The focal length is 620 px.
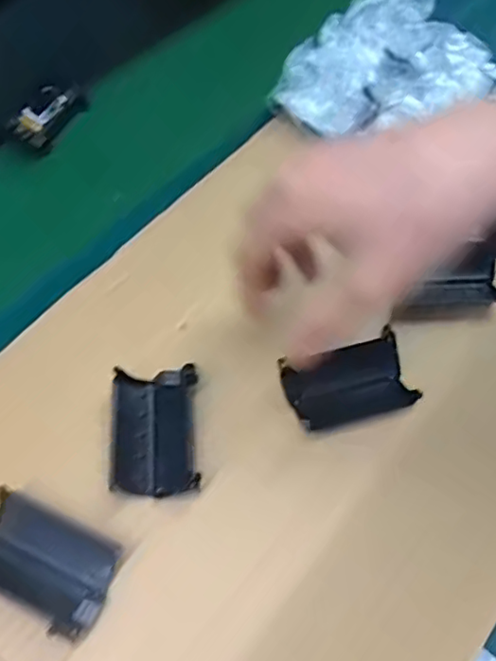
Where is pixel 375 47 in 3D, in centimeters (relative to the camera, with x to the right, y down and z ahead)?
(10.0, -22.1, 48.5)

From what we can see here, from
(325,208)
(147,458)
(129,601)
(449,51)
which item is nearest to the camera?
(325,208)

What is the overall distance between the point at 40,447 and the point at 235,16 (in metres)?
1.28

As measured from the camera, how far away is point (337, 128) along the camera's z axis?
447mm

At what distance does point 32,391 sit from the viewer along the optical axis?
0.37m

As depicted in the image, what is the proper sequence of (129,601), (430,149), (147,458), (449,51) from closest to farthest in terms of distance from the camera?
(430,149) → (129,601) → (147,458) → (449,51)

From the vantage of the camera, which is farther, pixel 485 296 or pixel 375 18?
pixel 375 18

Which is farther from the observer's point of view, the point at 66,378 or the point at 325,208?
the point at 66,378

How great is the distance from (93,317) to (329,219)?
187mm

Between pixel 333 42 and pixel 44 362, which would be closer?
pixel 44 362

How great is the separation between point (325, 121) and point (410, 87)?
0.07 metres

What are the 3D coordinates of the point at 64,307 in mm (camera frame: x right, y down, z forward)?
(-116, -14, 392)

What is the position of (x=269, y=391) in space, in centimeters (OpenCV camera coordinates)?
(1.2, 3.5, 35.2)

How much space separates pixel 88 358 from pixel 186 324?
6.3 centimetres

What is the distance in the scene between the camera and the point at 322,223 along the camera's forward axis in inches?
10.32

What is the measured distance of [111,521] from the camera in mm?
312

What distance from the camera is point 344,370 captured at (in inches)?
14.17

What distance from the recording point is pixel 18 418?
1.170 feet

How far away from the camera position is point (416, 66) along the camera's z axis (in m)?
0.48

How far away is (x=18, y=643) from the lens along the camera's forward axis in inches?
11.14

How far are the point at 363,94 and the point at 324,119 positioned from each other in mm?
36

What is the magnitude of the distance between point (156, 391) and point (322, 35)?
317mm

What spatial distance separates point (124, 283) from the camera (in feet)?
1.29
